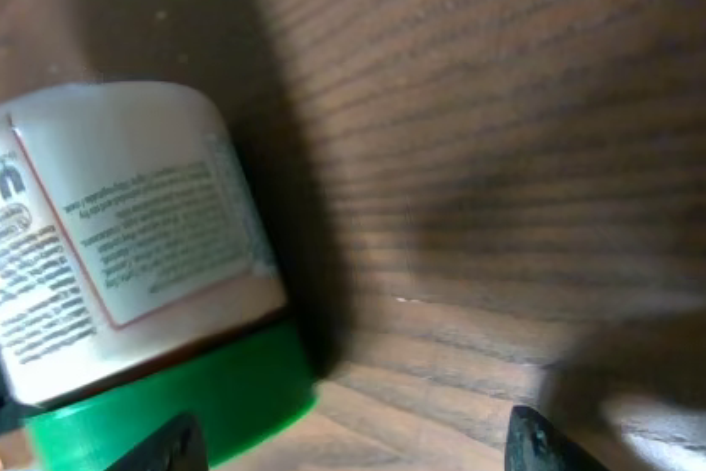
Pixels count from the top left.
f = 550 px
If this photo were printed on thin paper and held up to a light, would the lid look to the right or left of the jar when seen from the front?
right
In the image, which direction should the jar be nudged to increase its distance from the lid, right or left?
left
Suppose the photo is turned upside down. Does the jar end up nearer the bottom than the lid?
yes
